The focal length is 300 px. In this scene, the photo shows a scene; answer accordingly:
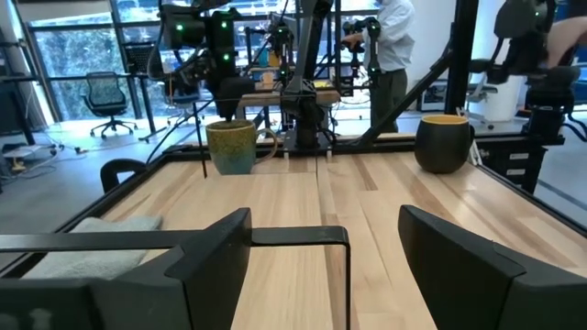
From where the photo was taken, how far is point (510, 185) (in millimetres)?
559

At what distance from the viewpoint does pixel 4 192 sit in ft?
9.810

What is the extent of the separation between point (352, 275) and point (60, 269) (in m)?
0.337

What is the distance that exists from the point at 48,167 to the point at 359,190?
14.483 ft

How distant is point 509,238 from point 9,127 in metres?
5.078

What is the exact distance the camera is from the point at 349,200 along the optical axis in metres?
0.535

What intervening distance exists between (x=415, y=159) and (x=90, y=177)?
360.2cm

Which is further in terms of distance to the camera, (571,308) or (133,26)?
(133,26)

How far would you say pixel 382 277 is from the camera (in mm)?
346

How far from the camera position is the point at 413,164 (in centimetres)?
69.3

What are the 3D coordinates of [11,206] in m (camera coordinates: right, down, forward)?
(-2.592, 0.354, 2.676)

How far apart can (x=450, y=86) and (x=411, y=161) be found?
22.0cm

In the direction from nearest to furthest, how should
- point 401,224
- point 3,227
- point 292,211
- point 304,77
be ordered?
point 401,224 → point 292,211 → point 304,77 → point 3,227

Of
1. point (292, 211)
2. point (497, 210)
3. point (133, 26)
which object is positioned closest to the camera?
point (292, 211)

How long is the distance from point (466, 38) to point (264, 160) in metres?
0.564

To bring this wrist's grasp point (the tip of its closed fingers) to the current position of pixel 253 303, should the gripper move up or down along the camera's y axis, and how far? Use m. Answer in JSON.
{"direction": "down", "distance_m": 0.098}

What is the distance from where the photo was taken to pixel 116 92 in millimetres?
4405

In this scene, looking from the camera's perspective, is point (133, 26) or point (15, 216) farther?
point (133, 26)

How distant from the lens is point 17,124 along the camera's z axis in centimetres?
366.7

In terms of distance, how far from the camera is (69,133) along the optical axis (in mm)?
4605

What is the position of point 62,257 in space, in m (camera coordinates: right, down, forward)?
(-0.292, 0.112, 0.367)

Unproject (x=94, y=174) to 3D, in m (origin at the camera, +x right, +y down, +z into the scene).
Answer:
(-2.279, 0.077, 3.331)

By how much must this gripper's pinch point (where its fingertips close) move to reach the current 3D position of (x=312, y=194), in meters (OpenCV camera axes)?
(0.014, 0.022, 0.339)

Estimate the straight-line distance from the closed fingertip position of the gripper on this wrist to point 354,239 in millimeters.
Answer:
329

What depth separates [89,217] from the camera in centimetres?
46.8

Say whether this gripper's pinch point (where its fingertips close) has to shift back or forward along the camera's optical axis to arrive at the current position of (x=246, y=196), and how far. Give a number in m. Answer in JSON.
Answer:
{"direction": "forward", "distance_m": 0.337}

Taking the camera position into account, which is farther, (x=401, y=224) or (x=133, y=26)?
(x=133, y=26)
